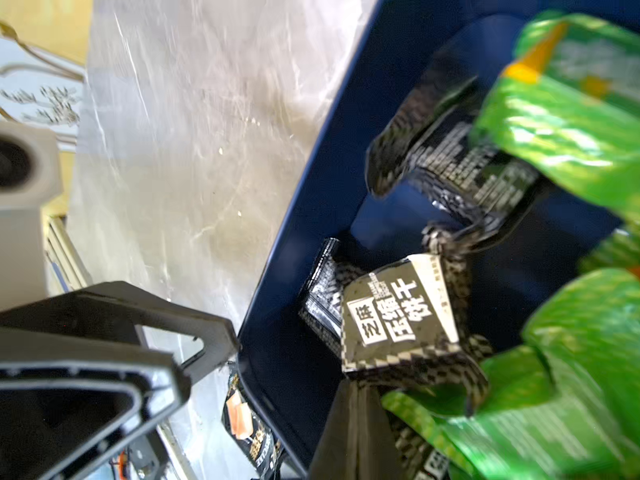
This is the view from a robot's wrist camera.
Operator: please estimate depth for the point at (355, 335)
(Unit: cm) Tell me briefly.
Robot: 9.8cm or so.
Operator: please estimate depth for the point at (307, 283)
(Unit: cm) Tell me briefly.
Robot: 15.5cm or so.
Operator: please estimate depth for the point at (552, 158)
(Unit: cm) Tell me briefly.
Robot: 7.6cm or so.
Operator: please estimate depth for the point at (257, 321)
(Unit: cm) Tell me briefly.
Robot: 14.8cm or so.
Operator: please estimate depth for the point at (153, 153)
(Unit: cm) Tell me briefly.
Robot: 29.4cm or so.
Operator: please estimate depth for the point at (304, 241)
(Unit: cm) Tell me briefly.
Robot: 13.9cm or so.
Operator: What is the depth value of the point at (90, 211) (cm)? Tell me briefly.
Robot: I'd estimate 40.8cm.
